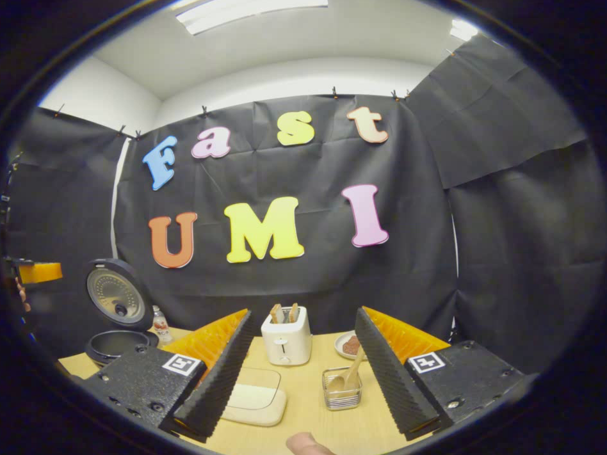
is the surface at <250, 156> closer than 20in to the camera No
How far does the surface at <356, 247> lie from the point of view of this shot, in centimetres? 86.5cm
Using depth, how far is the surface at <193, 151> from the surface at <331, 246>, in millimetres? 943mm
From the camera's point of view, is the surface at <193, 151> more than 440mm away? Yes
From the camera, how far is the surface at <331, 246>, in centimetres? 88.0cm
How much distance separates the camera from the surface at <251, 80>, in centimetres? 130.9cm
